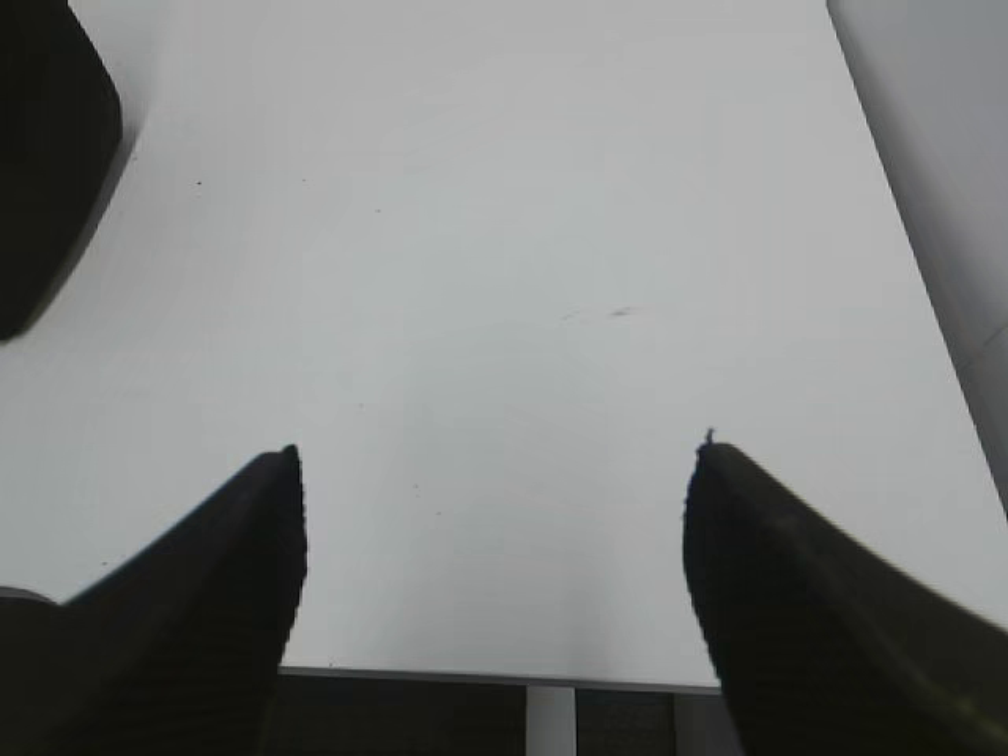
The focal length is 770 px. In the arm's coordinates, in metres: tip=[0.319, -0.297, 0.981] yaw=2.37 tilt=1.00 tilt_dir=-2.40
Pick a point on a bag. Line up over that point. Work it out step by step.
Bag: at (48, 142)
Going straight down, the gripper lands at: (442, 714)
Gap right in the image: about -0.190 m
Gap up in the image: about 0.237 m
Image right, in the arm's axes = (cos(yaw), sin(yaw)) = (cos(2.37), sin(2.37)) = (-0.717, 0.697)
Image up, in the arm's axes = (-sin(yaw), cos(yaw)) = (-0.697, -0.717)
Move = gap right * image right + gap up * image up = -0.190 * (-0.717, 0.697) + 0.237 * (-0.697, -0.717) = (-0.029, -0.302) m
Target = tip + move = (0.319, -0.297) + (-0.029, -0.302) = (0.290, -0.599) m
Length of the move = sqrt((-0.029)^2 + (-0.302)^2) = 0.303 m
Lined up to begin with (within 0.02 m)? 0.303 >= 0.02, so no
